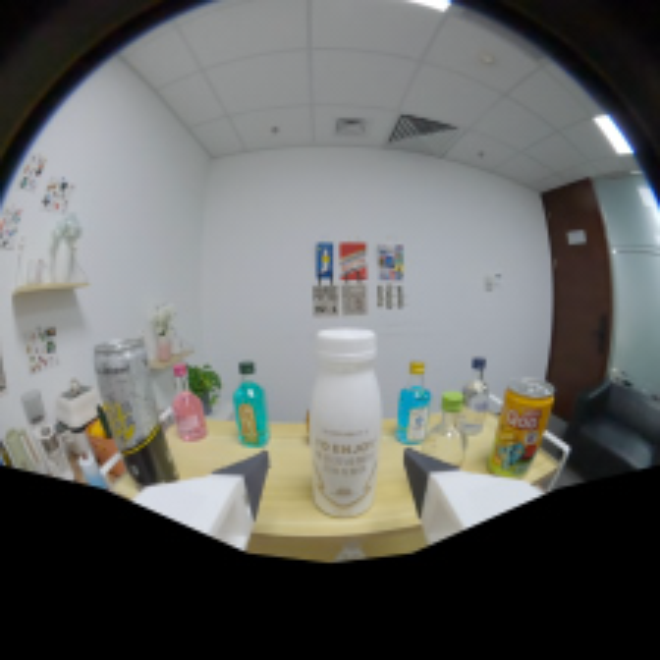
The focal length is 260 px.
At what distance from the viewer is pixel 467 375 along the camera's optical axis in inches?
82.92

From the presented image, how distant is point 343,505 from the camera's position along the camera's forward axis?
16.5cm

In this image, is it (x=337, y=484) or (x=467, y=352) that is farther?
(x=467, y=352)

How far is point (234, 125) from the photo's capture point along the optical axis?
1.344 meters

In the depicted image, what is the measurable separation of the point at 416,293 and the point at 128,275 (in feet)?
6.594

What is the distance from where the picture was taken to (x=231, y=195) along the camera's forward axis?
184.0 cm

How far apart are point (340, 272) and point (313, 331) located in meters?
0.503

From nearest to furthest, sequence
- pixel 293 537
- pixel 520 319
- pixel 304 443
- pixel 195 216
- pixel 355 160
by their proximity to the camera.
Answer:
pixel 293 537 < pixel 304 443 < pixel 195 216 < pixel 355 160 < pixel 520 319

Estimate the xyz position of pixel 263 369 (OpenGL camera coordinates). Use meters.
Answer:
(-0.542, -0.310, -2.039)

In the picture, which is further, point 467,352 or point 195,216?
point 467,352

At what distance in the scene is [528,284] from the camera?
6.609 ft

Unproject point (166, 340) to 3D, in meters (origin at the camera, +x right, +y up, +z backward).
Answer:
(-0.926, -0.048, -1.247)

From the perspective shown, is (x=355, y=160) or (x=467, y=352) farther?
(x=467, y=352)

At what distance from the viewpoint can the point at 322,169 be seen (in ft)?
6.029

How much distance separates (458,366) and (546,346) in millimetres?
1300

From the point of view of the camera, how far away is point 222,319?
1.971 meters

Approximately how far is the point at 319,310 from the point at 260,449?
173.9 centimetres

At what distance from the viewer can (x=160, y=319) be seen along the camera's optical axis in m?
1.189

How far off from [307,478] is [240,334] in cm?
191.0

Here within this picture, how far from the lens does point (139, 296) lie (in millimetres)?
1113

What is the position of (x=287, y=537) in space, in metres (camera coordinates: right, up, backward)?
(-0.033, -0.159, -0.148)

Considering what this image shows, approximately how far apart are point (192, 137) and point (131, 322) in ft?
4.982

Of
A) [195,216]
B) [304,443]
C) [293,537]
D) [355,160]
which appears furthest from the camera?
[355,160]
